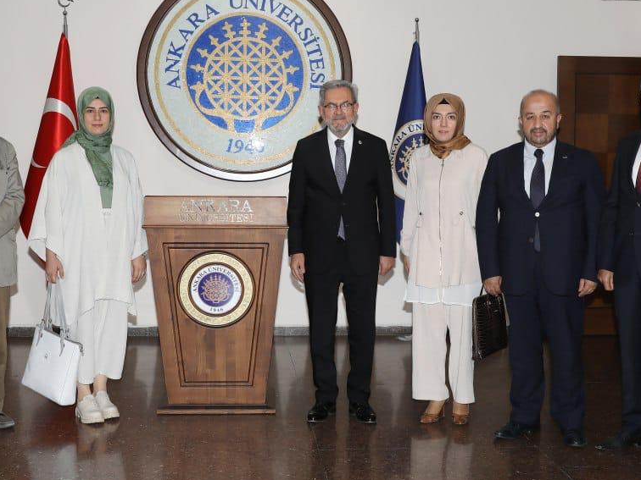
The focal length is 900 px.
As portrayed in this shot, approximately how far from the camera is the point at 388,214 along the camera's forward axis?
174 inches

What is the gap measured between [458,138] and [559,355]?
1110 millimetres

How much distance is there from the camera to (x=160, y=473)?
3679 mm

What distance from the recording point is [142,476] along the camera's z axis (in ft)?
12.0

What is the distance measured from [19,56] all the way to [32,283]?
1.69 metres

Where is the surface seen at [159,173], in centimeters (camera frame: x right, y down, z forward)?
(-121, -51, 675)

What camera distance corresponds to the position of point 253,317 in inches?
178

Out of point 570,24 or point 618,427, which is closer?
point 618,427

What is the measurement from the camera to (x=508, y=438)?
415 cm

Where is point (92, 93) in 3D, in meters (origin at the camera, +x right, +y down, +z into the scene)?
(-1.10, -0.71, 4.34)

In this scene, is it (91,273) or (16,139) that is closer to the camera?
(91,273)

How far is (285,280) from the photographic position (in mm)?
6817

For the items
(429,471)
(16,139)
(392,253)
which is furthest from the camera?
(16,139)

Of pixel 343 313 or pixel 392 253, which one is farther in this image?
pixel 343 313

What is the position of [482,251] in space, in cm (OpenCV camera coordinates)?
(75, 5, 416)

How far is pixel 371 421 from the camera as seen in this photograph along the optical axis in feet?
14.5

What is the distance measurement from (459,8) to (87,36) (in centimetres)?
281

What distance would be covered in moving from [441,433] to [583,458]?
68cm

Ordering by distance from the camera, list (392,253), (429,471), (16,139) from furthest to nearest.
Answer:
(16,139) > (392,253) > (429,471)

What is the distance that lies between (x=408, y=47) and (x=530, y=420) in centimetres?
348

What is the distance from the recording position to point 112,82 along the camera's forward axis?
21.8 feet

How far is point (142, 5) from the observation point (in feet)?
21.8

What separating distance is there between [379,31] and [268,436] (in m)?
3.65
